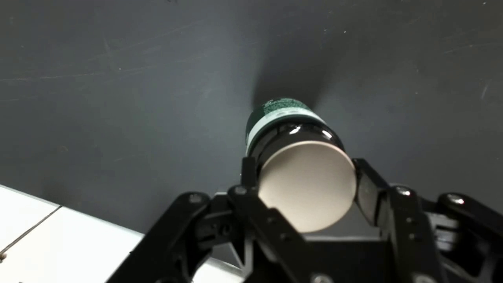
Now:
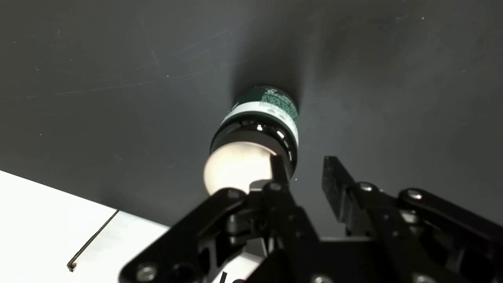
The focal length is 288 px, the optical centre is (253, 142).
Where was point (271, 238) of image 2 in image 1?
on the gripper
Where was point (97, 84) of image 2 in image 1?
[47, 73]
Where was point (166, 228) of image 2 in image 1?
[112, 225]
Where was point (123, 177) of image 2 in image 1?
[69, 169]
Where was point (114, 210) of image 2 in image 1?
[57, 206]
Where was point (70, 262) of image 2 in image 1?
[1, 253]
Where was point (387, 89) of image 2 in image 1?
[319, 90]
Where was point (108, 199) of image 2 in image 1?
[50, 193]
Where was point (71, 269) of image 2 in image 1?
[0, 261]
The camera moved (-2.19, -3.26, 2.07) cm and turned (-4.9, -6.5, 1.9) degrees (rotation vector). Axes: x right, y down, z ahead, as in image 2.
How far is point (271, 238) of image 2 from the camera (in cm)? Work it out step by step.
Match in image 1: it moves with the camera, so can't triangulate
Depth ≈ 10.2 cm
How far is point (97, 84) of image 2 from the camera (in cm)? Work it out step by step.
Match in image 1: (47, 73)
Lens distortion: small
Without the rotation = (47, 73) rotated by (4.9, 6.5, -1.9) degrees = (87, 58)
Parallax in y = 58 - 84 = -26 px
Pixels from centre = 58 - 142 = -84 px
Depth = (focal length · move down - pixels from centre · move ahead) / parallax = (288 · (-3.26) - (-84) · 2.07) / (-26) = (-938.88 - (-173.88)) / (-26) = -765 / (-26) = 29.4 cm
